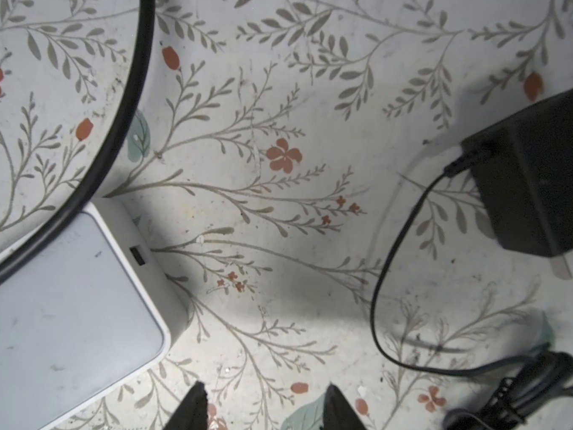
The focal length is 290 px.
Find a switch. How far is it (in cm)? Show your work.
Position in the image: (41, 325)
Edge pixels: (11, 275), (101, 398)
Size in the image = √((101 - 11)² + (398 - 275)²) = 152 px
Actual size ≈ 6.1 cm
Depth = focal length × actual size / size in the image = 290 × 6.1 / 152 = 11.6 cm
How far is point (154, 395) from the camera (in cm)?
14.3
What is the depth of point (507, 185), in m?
0.107
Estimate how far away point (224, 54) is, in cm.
12.5
